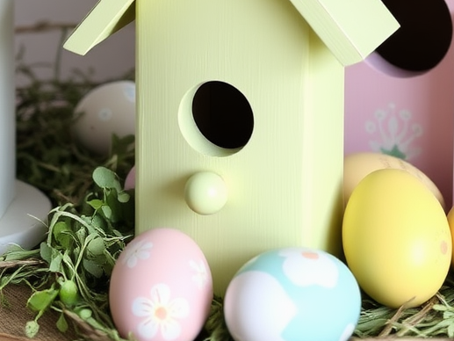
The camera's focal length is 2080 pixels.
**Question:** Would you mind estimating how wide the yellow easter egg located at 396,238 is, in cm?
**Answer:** I'd say 4.3 centimetres.

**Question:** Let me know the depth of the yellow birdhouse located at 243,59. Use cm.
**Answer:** Somewhere near 86.2 centimetres.

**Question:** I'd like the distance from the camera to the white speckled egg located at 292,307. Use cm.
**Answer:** Roughly 81.0 centimetres.

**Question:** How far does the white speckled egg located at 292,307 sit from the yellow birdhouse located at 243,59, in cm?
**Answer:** Just about 10.8 centimetres.

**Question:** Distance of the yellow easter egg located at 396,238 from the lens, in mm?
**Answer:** I'd estimate 849 millimetres.

